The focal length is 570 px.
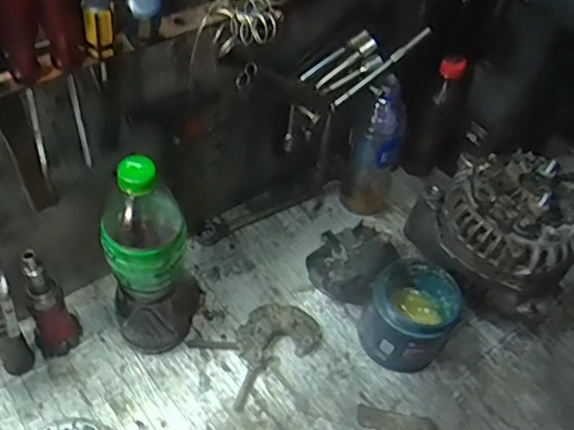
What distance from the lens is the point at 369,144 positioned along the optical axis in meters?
0.728

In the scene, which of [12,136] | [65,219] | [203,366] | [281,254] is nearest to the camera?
[12,136]

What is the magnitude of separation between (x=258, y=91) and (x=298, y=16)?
3.47 inches

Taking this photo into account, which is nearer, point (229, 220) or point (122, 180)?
point (122, 180)

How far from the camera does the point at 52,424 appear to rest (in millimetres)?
567

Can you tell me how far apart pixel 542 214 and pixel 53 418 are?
1.820 feet

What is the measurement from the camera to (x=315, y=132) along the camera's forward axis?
0.666 m

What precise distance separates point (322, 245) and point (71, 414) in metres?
0.360

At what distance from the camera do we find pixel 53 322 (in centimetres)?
60.1

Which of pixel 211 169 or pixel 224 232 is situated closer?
pixel 211 169

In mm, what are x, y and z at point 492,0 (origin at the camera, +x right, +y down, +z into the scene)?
(280, -295, 810)

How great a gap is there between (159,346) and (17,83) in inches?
13.75

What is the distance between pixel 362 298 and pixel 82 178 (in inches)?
14.42

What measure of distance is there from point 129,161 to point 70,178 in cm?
12.1

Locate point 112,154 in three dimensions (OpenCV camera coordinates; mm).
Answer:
(-175, -60, 562)

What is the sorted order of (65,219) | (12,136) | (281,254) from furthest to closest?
1. (281,254)
2. (65,219)
3. (12,136)

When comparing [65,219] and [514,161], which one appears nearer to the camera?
[65,219]

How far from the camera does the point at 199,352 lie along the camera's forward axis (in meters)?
0.664

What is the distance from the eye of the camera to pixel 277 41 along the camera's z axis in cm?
58.7

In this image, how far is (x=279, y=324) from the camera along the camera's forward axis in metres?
0.676

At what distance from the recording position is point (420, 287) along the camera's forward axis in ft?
2.313

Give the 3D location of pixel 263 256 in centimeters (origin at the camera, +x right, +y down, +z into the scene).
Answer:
(-3.2, 5.6, 76.6)

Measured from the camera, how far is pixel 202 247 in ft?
2.495
